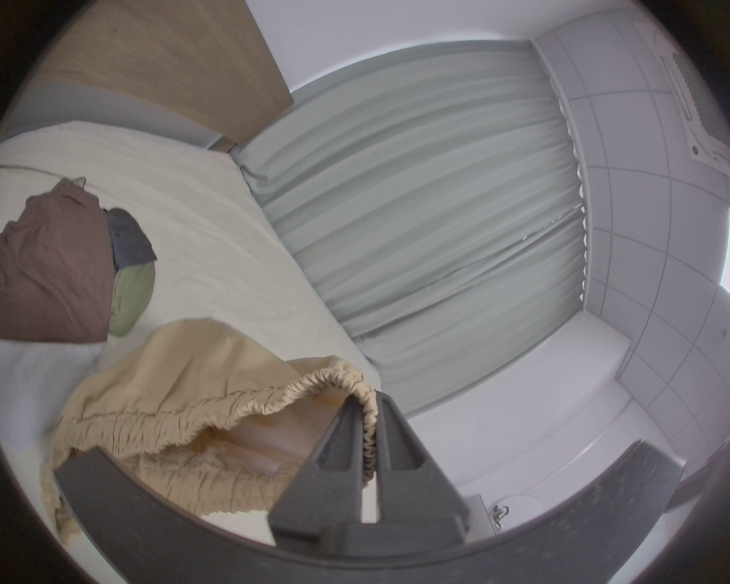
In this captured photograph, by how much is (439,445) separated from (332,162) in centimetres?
249.9

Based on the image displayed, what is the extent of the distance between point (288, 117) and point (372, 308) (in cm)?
129.6

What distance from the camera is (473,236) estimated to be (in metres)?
1.244

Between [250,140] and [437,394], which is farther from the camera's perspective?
[437,394]

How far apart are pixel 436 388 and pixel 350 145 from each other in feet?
6.991

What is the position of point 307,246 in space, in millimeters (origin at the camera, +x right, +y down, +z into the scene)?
(-364, -289, 1203)

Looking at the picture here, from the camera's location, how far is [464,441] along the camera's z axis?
149.5 cm

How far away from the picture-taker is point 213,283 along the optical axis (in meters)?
0.471

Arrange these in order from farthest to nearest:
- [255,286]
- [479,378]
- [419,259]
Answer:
[479,378], [419,259], [255,286]

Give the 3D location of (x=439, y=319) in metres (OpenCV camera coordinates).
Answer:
(0.579, 0.206, 1.474)

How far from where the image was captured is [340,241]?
3.918 feet

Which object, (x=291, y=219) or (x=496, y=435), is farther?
(x=496, y=435)

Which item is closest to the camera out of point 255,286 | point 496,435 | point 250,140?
point 255,286

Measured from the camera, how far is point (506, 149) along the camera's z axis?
0.976 metres

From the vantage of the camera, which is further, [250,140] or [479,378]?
[479,378]

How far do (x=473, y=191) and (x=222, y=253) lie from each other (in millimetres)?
1398

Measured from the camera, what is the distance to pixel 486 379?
181.1cm

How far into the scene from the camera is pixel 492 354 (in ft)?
5.572

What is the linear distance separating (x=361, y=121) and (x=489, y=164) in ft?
2.827

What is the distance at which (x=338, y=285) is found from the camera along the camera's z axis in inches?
51.93

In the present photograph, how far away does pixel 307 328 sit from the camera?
0.905 metres

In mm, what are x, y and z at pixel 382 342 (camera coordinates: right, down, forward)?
(140, 393, 1523)

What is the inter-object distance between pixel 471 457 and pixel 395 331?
146.2cm
